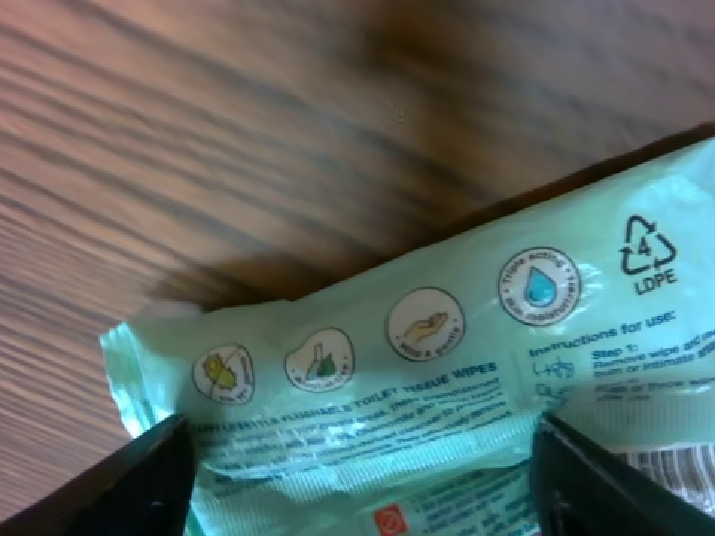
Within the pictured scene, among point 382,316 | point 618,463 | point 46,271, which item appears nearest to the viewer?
point 618,463

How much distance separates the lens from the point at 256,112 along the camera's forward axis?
93mm

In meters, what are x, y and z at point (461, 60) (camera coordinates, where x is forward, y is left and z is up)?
(0.086, -0.018, 0.037)

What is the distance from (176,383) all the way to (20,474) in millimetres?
87

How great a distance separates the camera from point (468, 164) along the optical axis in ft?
0.30

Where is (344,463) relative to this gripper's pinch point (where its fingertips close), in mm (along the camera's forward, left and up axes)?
(1, 3, -5)

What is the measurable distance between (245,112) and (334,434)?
0.212ft

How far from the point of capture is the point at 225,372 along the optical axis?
9.3cm

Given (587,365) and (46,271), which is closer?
(587,365)

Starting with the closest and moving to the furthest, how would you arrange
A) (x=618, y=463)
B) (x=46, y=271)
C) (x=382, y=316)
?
(x=618, y=463)
(x=382, y=316)
(x=46, y=271)

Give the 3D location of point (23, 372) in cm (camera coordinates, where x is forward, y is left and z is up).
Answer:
(12.6, 8.8, -2.8)

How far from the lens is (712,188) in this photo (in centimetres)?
8.3

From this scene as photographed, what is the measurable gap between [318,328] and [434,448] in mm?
33

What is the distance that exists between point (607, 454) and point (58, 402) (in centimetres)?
13.1

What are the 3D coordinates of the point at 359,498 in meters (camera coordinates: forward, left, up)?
(0.100, 0.000, -0.048)

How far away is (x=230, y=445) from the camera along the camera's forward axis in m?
0.10

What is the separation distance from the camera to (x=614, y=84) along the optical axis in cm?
8.4

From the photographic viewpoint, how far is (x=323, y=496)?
0.328 feet

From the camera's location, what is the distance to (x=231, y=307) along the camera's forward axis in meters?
0.10

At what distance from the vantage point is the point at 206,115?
0.311ft

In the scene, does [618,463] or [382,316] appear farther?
[382,316]

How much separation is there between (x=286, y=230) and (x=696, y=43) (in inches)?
3.17

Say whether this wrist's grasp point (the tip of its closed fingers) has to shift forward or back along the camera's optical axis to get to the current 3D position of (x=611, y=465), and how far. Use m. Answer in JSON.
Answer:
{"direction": "back", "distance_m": 0.024}

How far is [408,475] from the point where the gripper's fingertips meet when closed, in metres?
0.01

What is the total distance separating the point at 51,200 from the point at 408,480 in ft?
0.32

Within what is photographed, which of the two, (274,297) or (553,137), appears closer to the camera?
(553,137)

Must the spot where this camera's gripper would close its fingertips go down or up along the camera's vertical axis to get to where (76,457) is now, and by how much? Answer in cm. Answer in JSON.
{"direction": "down", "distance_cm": 1.9}
